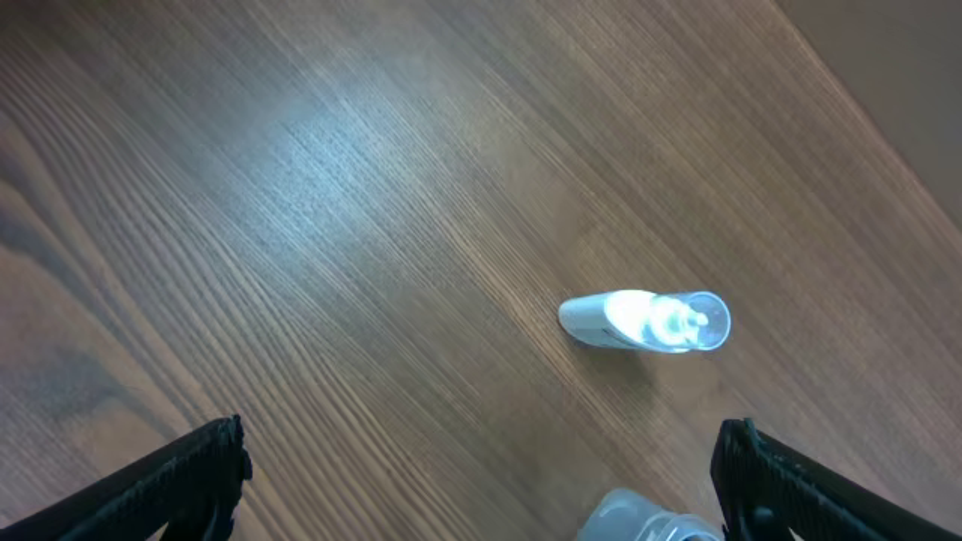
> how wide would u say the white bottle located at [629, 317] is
3.3 cm
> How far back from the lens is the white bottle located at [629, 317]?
28.3 cm
